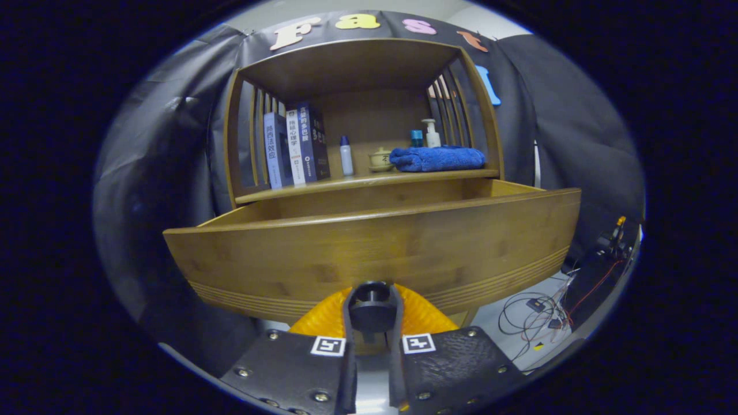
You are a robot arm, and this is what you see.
I want the one farther from the camera, the folded blue towel @ <438, 158> or the point at <363, 128>.
Answer:
point at <363, 128>
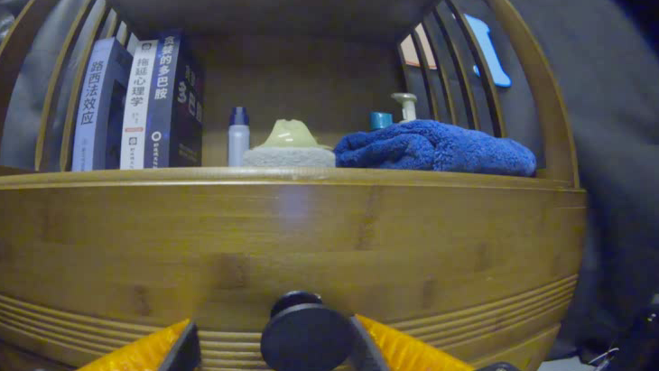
I want the one farther from the camera, the drawer @ <265, 255> or the point at <181, 148>.
Answer:
point at <181, 148>
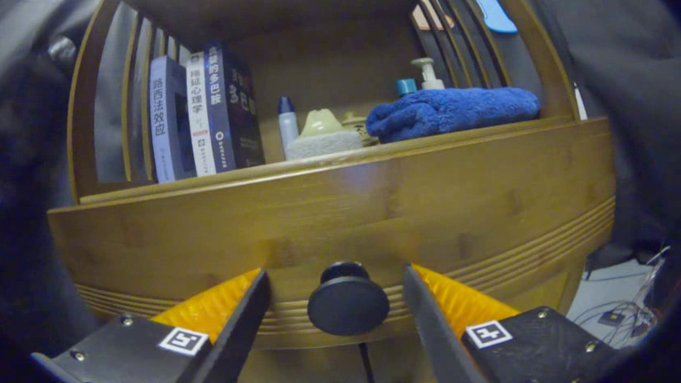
I want the one farther from the camera, the folded blue towel @ <451, 112> or the point at <445, 167>.
Answer:
folded blue towel @ <451, 112>
